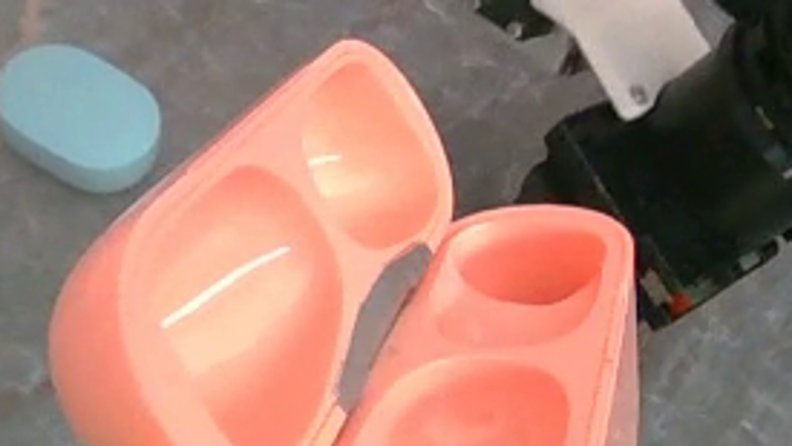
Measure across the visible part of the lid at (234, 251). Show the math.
Physical size ≈ 1.9 cm
Edge pixels: (167, 184), (344, 361)
Size in the image = √((344 − 167)² + (361 − 184)²) = 250 px
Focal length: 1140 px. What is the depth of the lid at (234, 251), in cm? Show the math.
Depth = focal length × physical size ÷ size in the image = 1140 × 1.9 ÷ 250 = 8.7 cm
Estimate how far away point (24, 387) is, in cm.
36.2
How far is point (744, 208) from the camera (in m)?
0.33
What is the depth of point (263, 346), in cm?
8.3
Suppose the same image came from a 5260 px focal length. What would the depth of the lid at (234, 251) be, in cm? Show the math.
Depth = focal length × physical size ÷ size in the image = 5260 × 1.9 ÷ 250 = 40.0 cm
